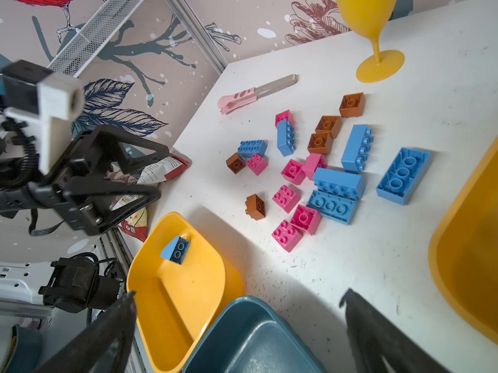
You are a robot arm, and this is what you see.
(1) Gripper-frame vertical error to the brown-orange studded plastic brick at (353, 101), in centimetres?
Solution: 4.2cm up
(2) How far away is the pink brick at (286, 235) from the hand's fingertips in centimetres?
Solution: 23.0cm
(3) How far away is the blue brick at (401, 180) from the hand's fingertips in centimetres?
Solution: 25.9cm
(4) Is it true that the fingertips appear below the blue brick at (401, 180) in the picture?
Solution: yes
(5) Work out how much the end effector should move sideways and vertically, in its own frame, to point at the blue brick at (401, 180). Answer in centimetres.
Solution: 19.7cm right, then 2.5cm down
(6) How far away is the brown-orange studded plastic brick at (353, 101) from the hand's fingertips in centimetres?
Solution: 37.4cm
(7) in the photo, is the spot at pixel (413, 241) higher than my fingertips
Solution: yes
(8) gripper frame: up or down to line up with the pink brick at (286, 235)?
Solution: down
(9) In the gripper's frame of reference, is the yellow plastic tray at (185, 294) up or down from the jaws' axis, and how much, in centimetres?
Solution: 26.3cm down
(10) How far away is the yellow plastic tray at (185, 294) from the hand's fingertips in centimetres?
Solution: 34.7cm
